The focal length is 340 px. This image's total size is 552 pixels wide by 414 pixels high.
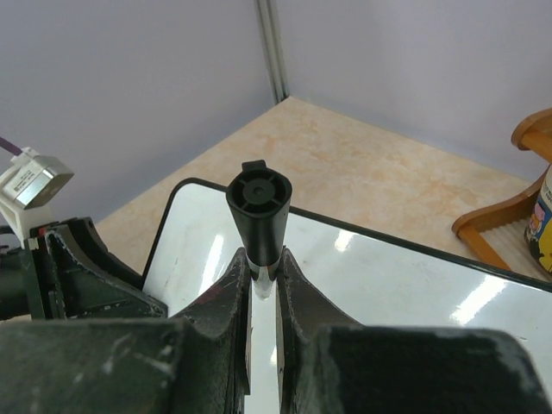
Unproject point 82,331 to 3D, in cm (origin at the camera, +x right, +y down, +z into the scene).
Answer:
(-1.9, 1.2, 3.3)

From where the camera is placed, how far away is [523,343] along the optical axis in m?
0.215

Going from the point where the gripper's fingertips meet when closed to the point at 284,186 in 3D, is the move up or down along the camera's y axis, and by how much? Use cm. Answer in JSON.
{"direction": "up", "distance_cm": 2.5}

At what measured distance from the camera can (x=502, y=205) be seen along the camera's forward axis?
431 mm

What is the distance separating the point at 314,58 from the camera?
69.9 cm

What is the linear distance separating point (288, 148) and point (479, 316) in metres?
0.490

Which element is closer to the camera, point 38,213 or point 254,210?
point 254,210

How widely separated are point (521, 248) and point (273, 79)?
608 mm

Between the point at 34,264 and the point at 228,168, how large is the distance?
1.365 feet

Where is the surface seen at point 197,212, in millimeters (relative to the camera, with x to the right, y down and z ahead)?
(-75, 3, 324)

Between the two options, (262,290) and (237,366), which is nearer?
(237,366)

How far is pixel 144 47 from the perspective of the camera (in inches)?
23.09

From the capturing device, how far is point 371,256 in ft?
0.857

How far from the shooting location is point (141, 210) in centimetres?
61.1

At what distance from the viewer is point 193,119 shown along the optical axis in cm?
71.6

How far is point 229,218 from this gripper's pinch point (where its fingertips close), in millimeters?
167

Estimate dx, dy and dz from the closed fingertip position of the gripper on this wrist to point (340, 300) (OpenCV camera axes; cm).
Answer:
(5.4, 5.0, 11.3)

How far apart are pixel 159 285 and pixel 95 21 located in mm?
450

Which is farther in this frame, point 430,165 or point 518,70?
point 430,165

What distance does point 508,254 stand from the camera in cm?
42.2

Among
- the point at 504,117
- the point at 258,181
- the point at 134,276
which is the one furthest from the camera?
the point at 504,117

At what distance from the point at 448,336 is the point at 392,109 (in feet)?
2.162

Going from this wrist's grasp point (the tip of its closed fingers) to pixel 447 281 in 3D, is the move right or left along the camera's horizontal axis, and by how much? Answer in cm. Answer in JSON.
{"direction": "right", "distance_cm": 12.6}

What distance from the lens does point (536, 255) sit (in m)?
0.390

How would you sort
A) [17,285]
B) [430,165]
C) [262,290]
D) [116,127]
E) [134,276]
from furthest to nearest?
[116,127]
[430,165]
[134,276]
[17,285]
[262,290]

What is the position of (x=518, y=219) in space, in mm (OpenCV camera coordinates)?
(327, 13, 449)

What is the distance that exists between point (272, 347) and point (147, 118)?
53.0 centimetres
